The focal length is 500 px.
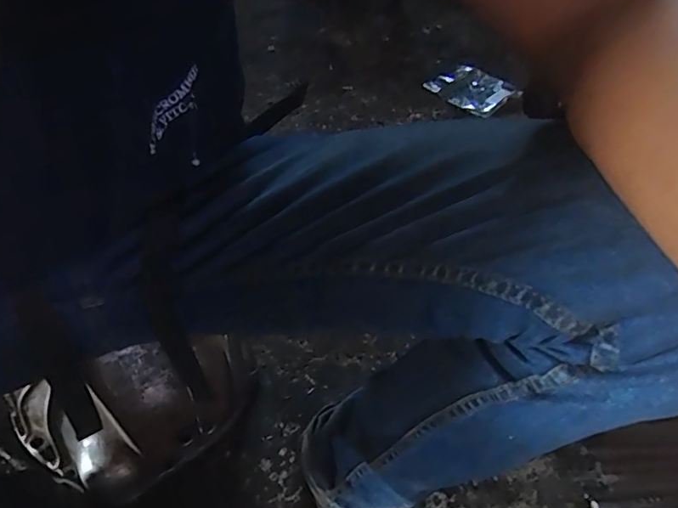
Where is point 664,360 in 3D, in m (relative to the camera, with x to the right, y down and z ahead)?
(0.144, 0.048, 0.226)

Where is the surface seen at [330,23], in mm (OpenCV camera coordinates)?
(-26, -677, 1492)

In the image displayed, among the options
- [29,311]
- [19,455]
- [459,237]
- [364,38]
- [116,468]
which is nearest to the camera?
[459,237]

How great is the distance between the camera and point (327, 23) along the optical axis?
4.891 feet

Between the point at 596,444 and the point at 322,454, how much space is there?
0.315 meters

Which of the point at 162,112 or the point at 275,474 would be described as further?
the point at 275,474

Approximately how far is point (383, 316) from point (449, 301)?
0.055 meters

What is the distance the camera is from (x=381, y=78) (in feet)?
4.253

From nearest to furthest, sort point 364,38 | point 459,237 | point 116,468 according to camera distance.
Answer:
1. point 459,237
2. point 116,468
3. point 364,38

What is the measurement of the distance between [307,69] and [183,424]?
1.096m

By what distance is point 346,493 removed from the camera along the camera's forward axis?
1.471ft

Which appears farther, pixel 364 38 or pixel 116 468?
pixel 364 38

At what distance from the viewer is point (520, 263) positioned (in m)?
0.235

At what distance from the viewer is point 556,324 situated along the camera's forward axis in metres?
0.228

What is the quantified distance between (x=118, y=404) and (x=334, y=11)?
52.80 inches

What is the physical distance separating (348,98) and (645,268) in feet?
3.699

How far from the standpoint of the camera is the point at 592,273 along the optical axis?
0.218 m

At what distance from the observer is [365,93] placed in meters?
1.252

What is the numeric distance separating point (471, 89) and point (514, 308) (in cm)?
114.9

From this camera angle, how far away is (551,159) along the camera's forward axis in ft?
0.775

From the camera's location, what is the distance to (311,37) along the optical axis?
147.5cm

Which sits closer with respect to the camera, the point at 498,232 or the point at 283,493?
the point at 498,232

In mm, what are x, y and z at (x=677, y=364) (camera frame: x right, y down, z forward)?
(146, 48, 220)
